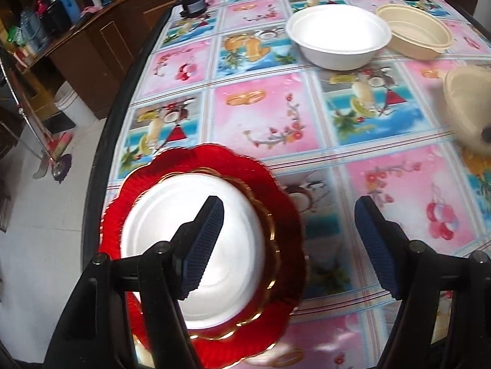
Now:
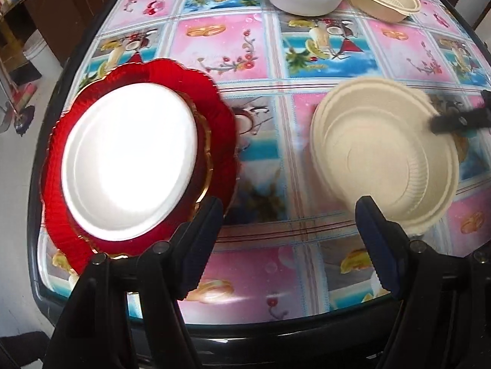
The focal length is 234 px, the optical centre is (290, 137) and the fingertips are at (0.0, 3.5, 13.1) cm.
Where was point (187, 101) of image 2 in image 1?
[241, 189]
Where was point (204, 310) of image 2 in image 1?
out of view
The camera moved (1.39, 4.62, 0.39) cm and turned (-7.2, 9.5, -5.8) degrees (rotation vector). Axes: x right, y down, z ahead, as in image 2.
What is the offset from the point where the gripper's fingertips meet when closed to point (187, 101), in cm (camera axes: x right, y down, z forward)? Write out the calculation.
Same point in image 1: (241, 189)
Lens distortion: too large to triangulate
Depth by eye ≈ 19.0 cm
Right of the camera ≈ -9.0 cm
Down from the camera ≈ -3.1 cm
From the fingertips = (right, down, depth) - fingertips = (-9.0, -3.1, 19.0) - (0.0, 3.5, 13.1) = (-9.0, -6.6, 5.9) cm
Would closing now pinch that exact spot? no
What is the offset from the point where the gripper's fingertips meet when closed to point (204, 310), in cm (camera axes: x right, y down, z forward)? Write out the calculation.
Same point in image 1: out of view, so can't triangulate
Depth by eye ≈ 14.0 cm
Right of the camera ≈ -6.9 cm
Down from the camera ≈ 13.8 cm
From the fingertips = (right, down, depth) - fingertips = (-6.9, 13.8, 14.0) - (0.0, 3.5, 13.1) = (-6.9, 10.3, 0.9) cm
Would closing now pinch that exact spot? no
